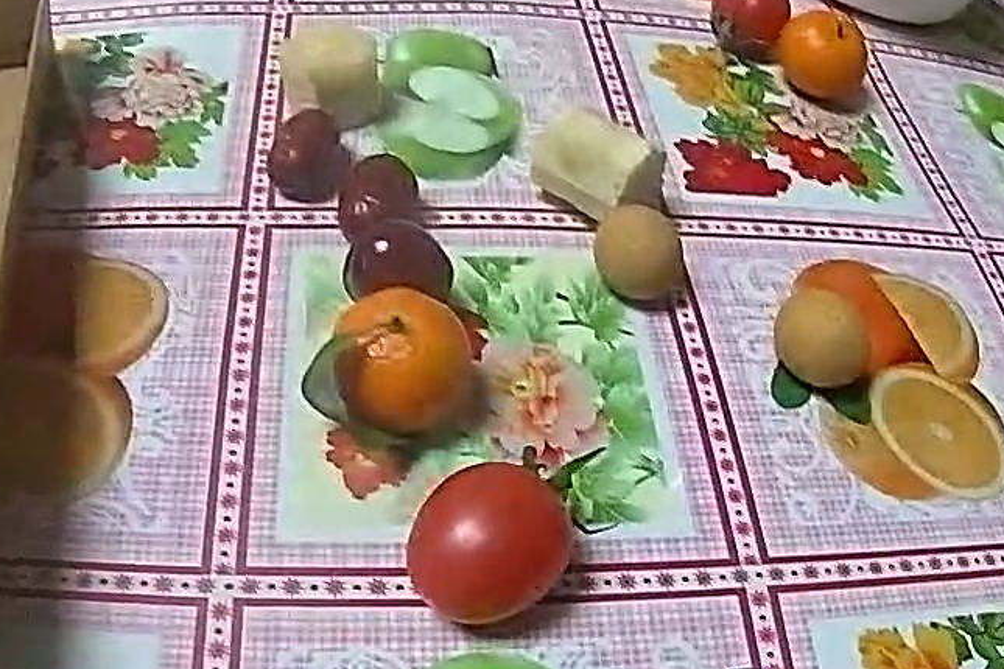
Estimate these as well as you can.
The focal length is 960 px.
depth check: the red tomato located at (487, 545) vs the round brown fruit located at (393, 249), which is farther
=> round brown fruit
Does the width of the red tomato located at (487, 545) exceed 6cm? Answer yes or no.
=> no
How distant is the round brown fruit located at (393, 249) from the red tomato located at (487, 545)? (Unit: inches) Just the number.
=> 3.4
